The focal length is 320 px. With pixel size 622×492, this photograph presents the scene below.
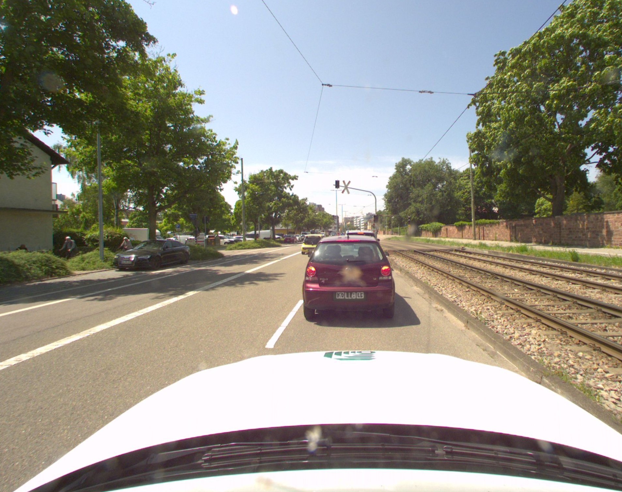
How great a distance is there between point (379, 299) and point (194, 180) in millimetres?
18946

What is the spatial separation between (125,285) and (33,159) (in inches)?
269

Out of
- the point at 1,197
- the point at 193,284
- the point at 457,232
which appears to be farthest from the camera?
the point at 457,232

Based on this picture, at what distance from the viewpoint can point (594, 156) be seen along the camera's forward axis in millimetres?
19879

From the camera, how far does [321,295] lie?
528cm

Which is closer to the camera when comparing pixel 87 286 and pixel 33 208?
pixel 87 286

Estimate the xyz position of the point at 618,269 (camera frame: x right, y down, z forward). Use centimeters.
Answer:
(993, 78, 923)

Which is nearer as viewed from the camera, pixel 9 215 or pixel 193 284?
pixel 193 284

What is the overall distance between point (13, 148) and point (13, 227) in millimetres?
11247

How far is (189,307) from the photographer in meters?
6.93

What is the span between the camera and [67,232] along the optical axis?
76.0 feet

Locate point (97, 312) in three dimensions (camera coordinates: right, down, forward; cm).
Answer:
(-418, 128, 691)

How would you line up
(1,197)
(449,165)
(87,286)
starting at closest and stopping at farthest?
(87,286), (1,197), (449,165)

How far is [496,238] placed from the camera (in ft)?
98.7

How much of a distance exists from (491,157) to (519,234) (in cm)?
715

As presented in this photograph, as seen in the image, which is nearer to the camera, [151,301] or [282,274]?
[151,301]

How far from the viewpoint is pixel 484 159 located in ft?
80.3

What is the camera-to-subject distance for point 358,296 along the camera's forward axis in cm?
519

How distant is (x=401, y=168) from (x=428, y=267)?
63.3 meters

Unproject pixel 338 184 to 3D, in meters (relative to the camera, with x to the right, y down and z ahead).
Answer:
(2.71, -5.70, 29.48)

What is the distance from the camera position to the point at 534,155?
19.0 m

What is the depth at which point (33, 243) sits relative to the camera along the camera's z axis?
21.3m

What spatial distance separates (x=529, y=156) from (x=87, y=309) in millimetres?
22201
